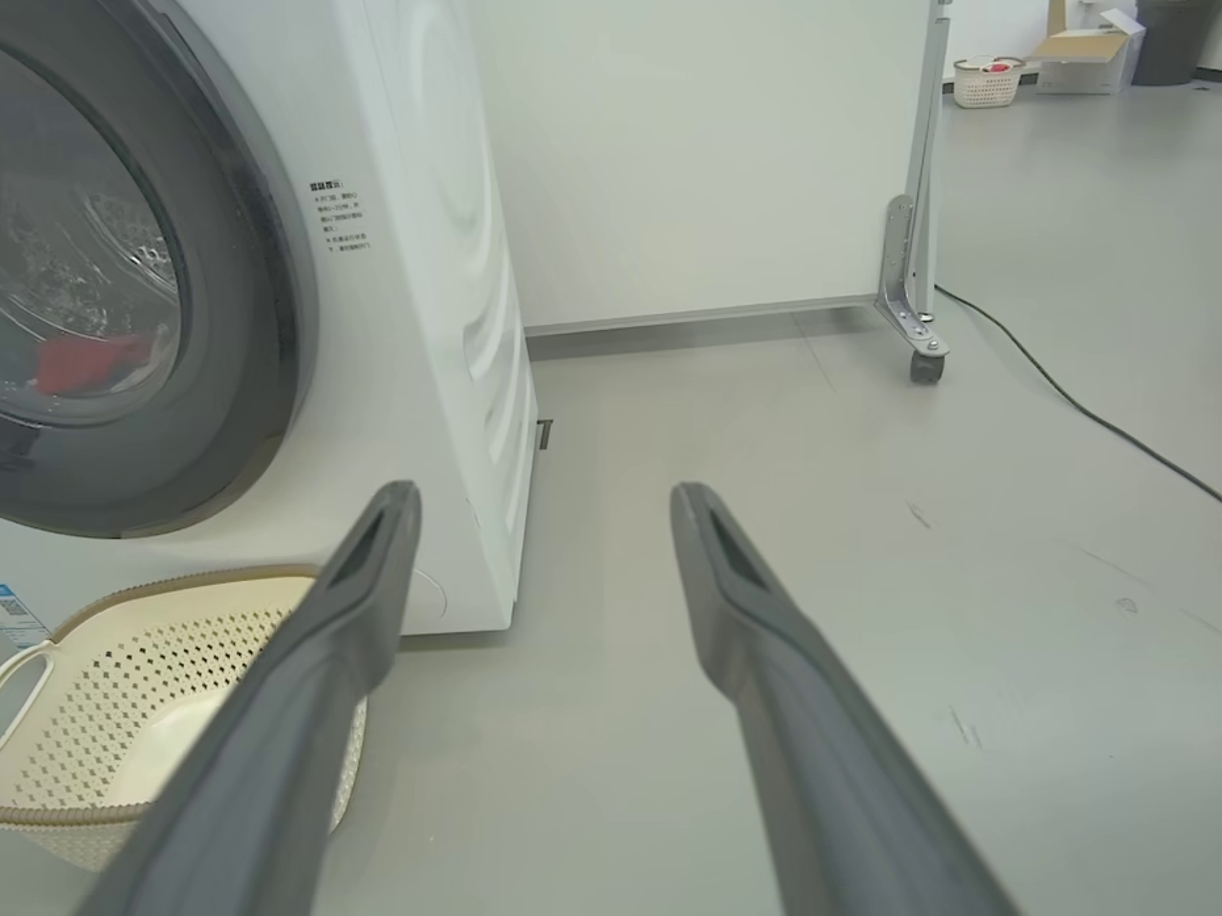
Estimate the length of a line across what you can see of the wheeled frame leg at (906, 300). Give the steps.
Real span ≈ 26.2 cm
Opposite edges: (887, 217), (925, 382)
Span in pixels = √((925 − 887)² + (382 − 217)²) = 169 px
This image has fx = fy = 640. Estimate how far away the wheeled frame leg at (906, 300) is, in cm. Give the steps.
Distance from the camera = focal length × real span / span in pixels = 640 × 26.2 / 169 = 99.2 cm
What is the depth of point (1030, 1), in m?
2.36
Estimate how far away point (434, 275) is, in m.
0.48
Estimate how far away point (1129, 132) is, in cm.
185.5
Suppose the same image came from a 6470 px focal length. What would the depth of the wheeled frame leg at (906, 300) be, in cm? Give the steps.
Distance from the camera = focal length × real span / span in pixels = 6470 × 26.2 / 169 = 1003.0 cm
